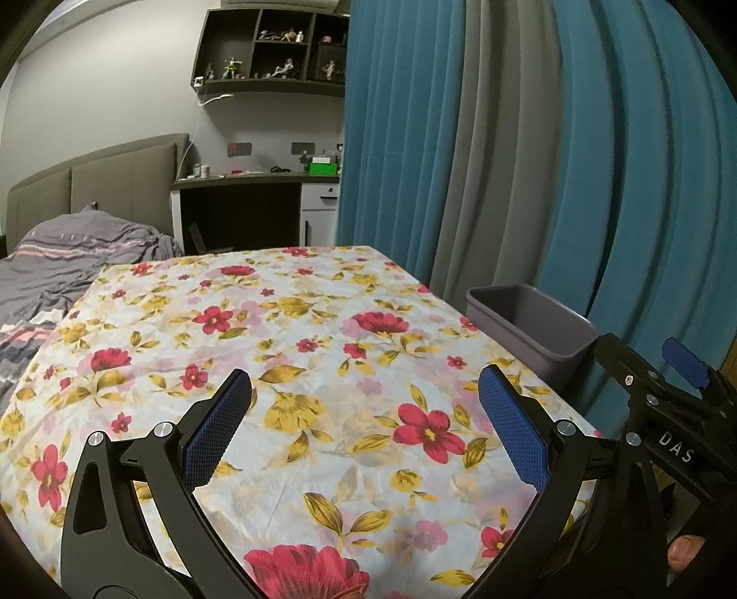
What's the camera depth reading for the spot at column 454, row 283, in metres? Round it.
0.72m
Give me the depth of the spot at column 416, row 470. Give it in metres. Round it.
0.22m
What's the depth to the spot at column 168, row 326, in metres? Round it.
0.37m
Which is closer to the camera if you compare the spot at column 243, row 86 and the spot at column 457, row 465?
the spot at column 457, row 465
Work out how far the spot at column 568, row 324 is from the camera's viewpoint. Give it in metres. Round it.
0.48m
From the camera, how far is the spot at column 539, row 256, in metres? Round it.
0.56m
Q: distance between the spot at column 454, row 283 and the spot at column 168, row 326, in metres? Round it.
0.66m
